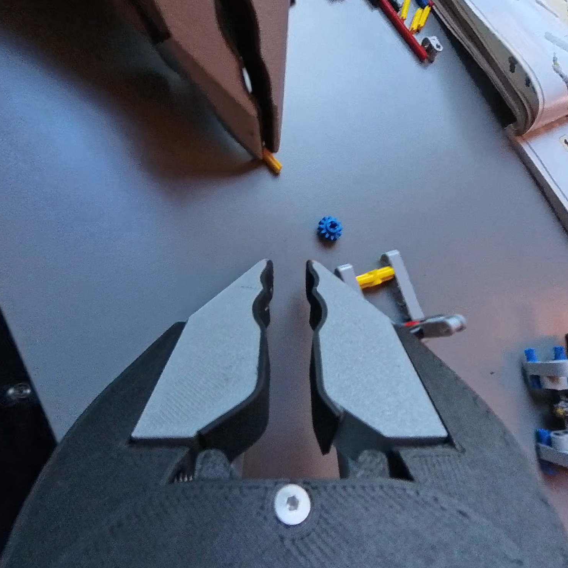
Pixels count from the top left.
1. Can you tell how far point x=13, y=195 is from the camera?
Approximately 13.6 centimeters.
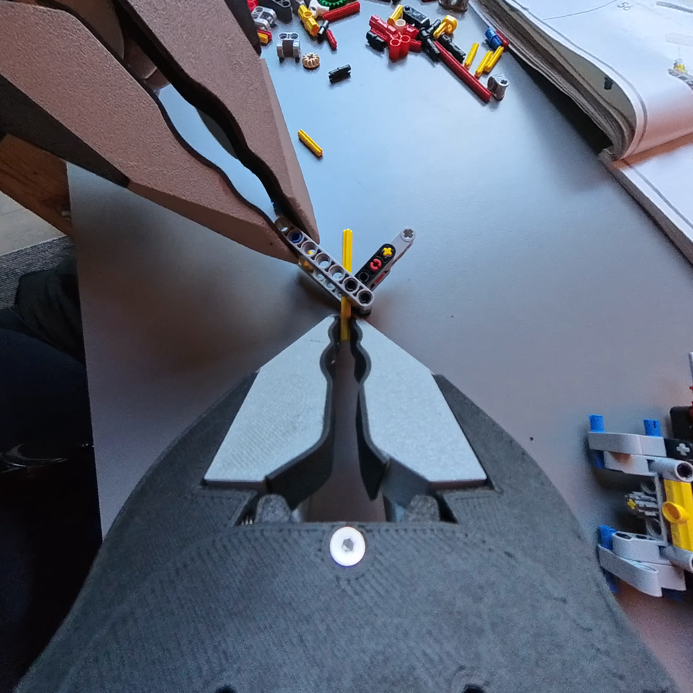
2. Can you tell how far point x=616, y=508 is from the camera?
Approximately 13.3 centimeters.
